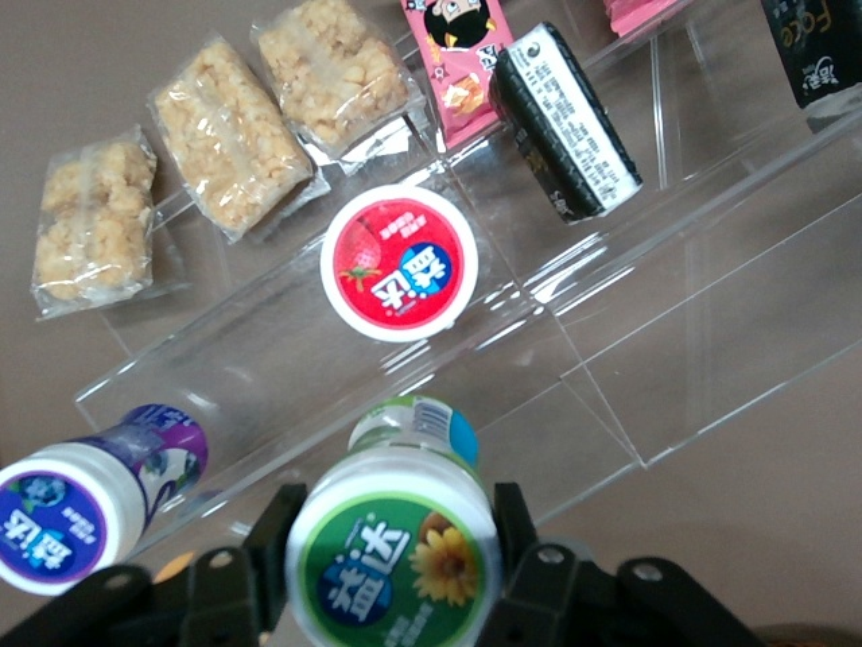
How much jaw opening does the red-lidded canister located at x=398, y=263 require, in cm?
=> 5.5 cm
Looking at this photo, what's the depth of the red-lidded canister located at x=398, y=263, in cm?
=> 17.9 cm
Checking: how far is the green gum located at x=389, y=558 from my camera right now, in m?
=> 0.122 m
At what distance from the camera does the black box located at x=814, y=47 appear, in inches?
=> 8.5 in
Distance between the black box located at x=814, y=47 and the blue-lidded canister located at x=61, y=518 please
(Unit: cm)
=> 35.4 cm
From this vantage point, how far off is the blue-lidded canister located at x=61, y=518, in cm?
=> 19.2 cm
